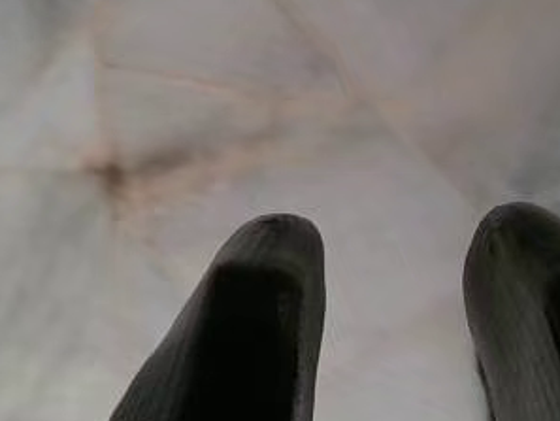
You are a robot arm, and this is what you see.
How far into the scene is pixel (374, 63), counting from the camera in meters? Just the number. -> 0.662
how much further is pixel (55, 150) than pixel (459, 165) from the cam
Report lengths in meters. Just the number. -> 0.119
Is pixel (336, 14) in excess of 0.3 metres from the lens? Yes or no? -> yes
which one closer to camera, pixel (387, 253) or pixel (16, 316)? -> pixel (387, 253)
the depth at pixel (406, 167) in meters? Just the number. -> 0.656
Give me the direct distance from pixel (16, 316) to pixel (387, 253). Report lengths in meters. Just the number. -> 0.376
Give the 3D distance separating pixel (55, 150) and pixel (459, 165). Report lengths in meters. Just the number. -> 0.390
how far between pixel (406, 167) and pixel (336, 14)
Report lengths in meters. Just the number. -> 0.149
